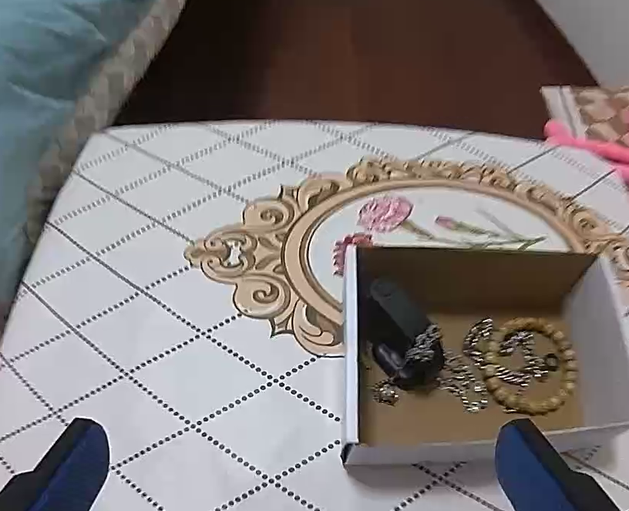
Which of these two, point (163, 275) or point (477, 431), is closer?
point (477, 431)

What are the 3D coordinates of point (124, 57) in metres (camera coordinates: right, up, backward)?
(-0.256, 0.275, -0.571)

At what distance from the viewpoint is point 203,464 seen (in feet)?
0.903

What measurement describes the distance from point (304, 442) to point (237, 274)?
0.137 m

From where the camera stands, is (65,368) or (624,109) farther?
(624,109)

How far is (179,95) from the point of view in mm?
1219

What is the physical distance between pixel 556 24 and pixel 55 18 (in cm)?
160.6

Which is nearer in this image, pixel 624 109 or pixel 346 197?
pixel 346 197

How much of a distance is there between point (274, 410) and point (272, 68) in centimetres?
118.4

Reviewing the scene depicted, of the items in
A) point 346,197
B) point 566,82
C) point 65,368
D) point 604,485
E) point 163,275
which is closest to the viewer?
point 604,485

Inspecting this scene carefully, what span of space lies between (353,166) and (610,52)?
3.847ft

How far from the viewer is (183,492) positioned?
0.264 metres

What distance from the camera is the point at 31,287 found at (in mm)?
350

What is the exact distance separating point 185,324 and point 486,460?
231mm

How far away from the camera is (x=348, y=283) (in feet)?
0.884

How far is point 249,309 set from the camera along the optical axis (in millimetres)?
341

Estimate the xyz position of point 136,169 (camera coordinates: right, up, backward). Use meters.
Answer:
(-0.169, 0.084, -0.427)

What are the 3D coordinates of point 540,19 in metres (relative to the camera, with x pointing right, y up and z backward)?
(0.852, 0.898, -1.478)

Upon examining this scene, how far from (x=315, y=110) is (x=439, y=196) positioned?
841mm

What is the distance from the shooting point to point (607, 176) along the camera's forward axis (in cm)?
42.6

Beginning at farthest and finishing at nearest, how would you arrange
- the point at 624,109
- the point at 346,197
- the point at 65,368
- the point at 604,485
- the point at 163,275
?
the point at 624,109, the point at 346,197, the point at 163,275, the point at 65,368, the point at 604,485

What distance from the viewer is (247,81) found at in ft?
4.111

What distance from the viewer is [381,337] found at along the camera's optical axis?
0.978ft
